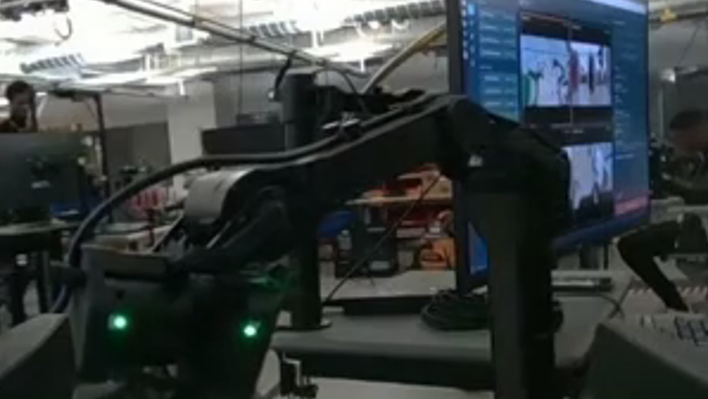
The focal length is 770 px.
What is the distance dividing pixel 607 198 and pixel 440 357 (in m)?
0.48

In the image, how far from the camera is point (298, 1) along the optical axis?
5.30 metres

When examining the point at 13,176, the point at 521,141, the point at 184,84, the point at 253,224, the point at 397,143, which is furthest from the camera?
the point at 184,84

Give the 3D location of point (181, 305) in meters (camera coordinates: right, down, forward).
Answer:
(-0.099, 0.060, 0.429)

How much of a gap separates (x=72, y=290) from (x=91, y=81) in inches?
204.51

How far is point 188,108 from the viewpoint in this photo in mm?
5468

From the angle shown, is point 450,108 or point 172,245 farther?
point 450,108

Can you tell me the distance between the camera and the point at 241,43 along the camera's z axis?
5326mm

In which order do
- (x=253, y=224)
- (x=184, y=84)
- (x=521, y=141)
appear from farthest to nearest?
1. (x=184, y=84)
2. (x=521, y=141)
3. (x=253, y=224)

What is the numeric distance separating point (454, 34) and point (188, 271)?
0.60 metres

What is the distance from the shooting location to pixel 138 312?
413 mm

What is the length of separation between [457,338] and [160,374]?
69.6 centimetres

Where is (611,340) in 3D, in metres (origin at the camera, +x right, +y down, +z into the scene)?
(0.034, 0.019, 0.106)

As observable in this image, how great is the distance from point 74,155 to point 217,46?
152.7 centimetres

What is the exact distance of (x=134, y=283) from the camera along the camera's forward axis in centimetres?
42.1

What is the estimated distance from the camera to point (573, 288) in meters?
1.31

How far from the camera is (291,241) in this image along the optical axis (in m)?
0.47

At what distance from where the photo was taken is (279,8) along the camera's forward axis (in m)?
5.31

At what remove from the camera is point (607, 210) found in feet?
4.39

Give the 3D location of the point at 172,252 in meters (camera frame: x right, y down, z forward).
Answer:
(-0.108, 0.031, 0.444)

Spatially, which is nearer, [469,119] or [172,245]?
[172,245]

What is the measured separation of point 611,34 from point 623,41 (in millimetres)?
64

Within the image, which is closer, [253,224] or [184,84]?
[253,224]
